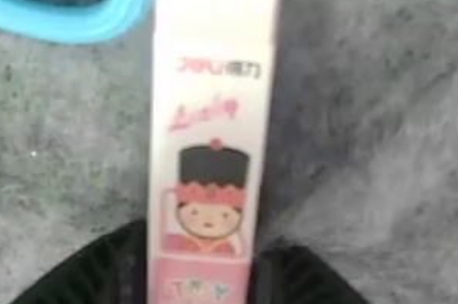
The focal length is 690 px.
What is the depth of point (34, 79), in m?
0.109
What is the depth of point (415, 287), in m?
0.123
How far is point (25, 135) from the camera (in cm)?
11.3
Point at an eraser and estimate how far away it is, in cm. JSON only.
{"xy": [215, 6], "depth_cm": 8.7}
